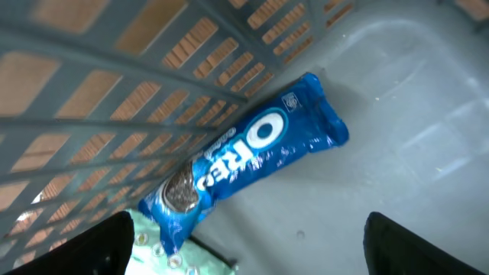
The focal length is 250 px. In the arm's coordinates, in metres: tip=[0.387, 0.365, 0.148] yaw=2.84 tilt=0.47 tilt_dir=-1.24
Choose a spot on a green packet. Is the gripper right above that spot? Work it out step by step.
Green packet: pixel (194, 262)
Where the gripper would land: (285, 167)
Error right in the picture ≈ -0.080 m
Error up in the picture ≈ -0.093 m
Picture right, in the arm's axes = (cos(yaw), sin(yaw)) = (cos(2.84), sin(2.84)) = (-0.955, 0.297)
Picture up, in the arm's axes = (-sin(yaw), cos(yaw)) = (-0.297, -0.955)
Move = error right × picture right + error up × picture up = -0.080 × (-0.955, 0.297) + (-0.093) × (-0.297, -0.955) = (0.104, 0.065) m
Goal = tip + move = (0.387, 0.365) + (0.104, 0.065) = (0.491, 0.430) m
Distance to move = √(0.104² + 0.065²) = 0.123 m
Lined up (within 0.02 m)? 0.123 ≥ 0.02, so no
